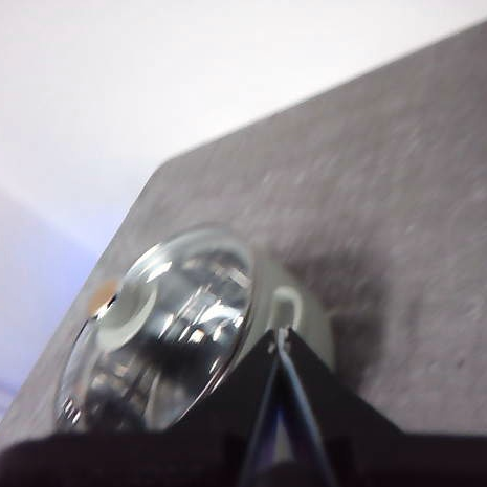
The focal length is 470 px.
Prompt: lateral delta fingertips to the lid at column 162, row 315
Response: 122 mm left

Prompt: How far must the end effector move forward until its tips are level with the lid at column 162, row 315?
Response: 320 mm

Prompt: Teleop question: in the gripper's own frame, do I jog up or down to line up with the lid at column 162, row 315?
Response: down

